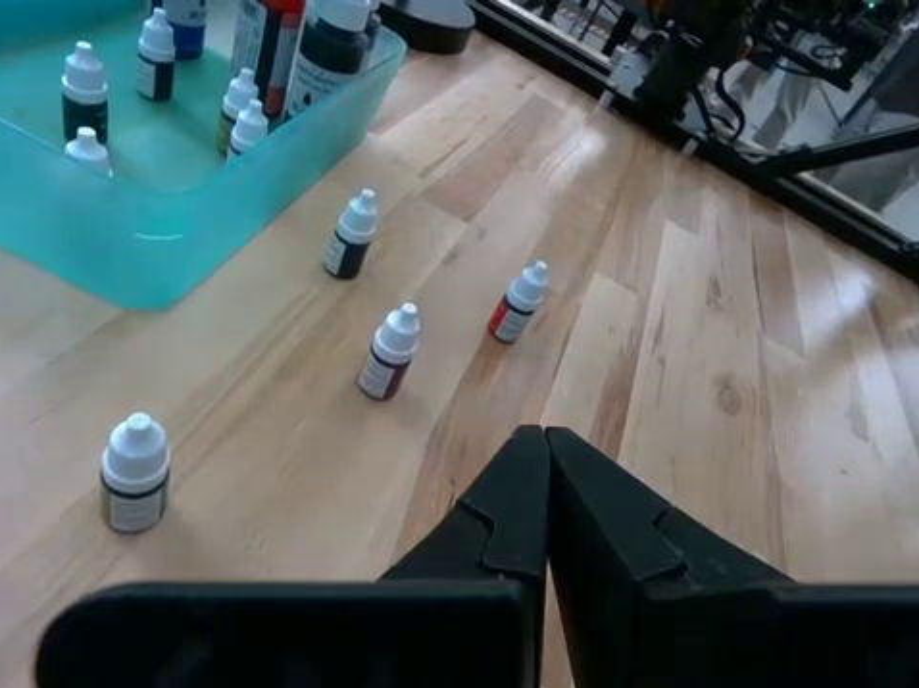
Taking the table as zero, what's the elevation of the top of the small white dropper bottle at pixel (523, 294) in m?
0.043 m
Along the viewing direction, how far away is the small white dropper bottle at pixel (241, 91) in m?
0.331 m
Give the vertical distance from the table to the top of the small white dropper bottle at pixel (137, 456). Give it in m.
0.039 m
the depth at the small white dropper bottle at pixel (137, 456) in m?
0.184 m
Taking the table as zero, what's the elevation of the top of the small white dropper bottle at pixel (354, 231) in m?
0.046 m
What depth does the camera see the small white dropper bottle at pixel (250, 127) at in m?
0.318 m
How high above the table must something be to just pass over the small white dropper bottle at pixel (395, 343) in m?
0.043 m
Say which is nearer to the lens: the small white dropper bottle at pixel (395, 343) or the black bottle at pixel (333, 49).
the small white dropper bottle
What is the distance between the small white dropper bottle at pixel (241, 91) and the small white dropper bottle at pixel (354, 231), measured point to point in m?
0.107 m
